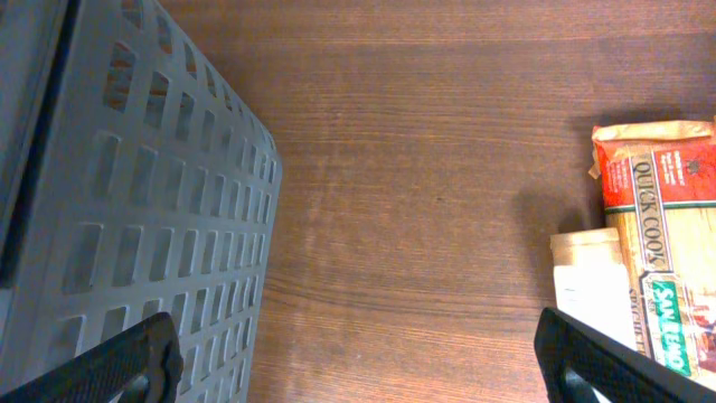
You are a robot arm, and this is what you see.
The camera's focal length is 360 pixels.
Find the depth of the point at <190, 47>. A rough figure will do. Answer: 20cm
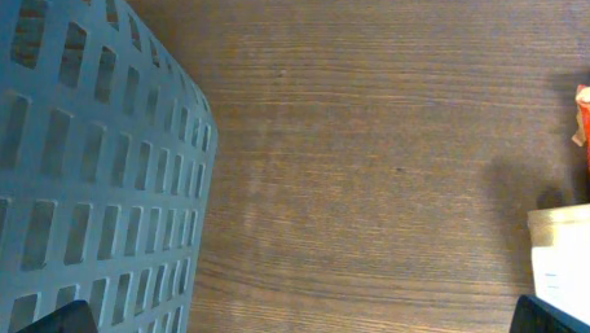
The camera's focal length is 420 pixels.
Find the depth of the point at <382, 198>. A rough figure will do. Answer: 35cm
